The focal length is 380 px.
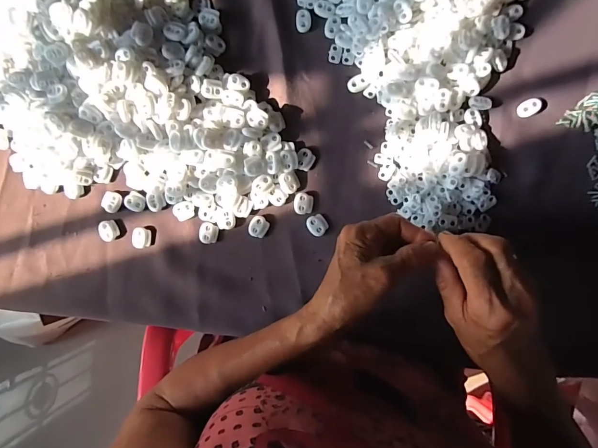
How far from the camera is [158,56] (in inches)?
15.02

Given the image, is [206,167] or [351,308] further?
[206,167]

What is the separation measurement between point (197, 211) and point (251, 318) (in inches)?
5.10

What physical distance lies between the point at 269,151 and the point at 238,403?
0.783 ft

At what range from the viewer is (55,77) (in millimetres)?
381

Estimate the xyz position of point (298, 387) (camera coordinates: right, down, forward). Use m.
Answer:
(0.000, 0.127, 0.284)

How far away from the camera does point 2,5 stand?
1.295 ft

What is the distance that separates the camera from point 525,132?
39.2 centimetres

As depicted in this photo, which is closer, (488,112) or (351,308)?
(351,308)

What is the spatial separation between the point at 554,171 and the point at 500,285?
19.1 centimetres

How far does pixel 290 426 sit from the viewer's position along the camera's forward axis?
24.5 centimetres

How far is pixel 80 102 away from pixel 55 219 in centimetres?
13.0

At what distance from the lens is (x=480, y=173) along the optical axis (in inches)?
14.93

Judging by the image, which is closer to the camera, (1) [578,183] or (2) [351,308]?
(2) [351,308]

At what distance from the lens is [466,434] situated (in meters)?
0.267

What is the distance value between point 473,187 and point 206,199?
272 millimetres

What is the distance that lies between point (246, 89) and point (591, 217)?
0.373 metres

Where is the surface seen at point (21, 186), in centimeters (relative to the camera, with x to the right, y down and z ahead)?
(-30.8, -4.1, 40.9)

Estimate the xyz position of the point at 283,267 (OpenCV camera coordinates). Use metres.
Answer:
(-0.017, 0.048, 0.398)

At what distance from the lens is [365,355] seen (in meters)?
0.367

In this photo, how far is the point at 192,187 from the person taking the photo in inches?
15.61
